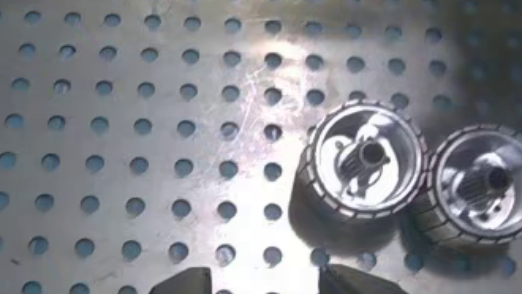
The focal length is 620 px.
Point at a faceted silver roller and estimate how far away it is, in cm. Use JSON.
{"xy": [486, 182], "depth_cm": 18.7}
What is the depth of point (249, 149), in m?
0.21
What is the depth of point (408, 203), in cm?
20.2
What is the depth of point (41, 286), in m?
0.19
